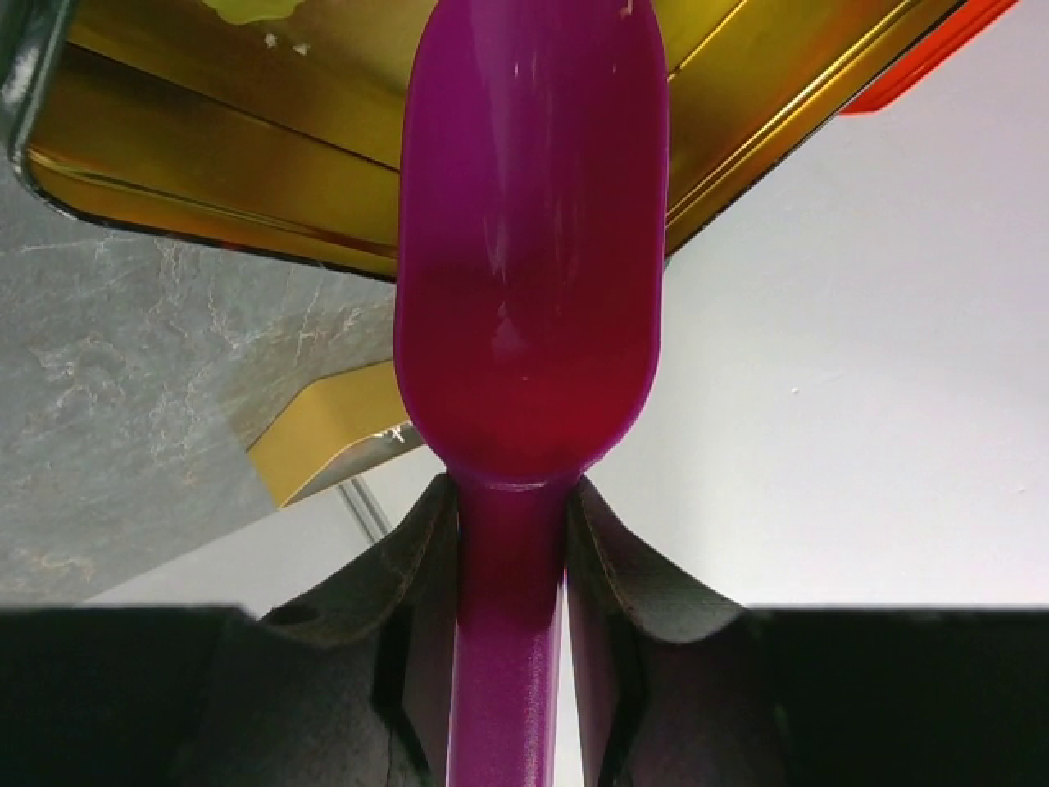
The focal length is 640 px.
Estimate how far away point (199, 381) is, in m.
0.328
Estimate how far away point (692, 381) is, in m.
0.601
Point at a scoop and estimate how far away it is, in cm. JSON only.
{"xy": [533, 159], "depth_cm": 11.1}
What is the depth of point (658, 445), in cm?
63.9
